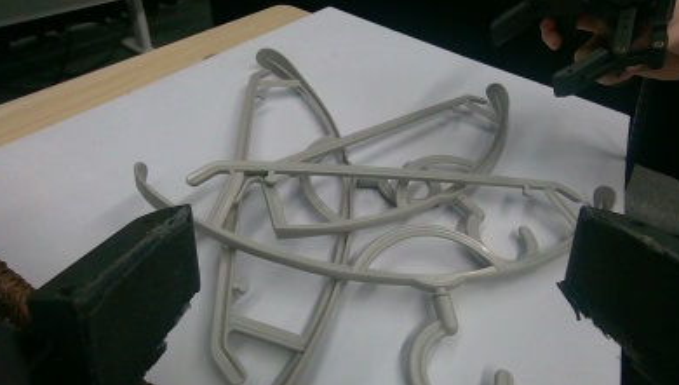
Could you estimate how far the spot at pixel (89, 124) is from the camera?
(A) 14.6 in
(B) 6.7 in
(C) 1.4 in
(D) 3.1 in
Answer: A
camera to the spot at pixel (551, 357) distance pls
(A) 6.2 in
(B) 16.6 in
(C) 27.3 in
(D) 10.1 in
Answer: D
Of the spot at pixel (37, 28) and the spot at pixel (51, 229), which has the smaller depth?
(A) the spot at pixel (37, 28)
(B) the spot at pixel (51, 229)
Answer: B
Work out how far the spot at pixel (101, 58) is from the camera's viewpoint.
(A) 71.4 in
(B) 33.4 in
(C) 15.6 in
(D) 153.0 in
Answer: A
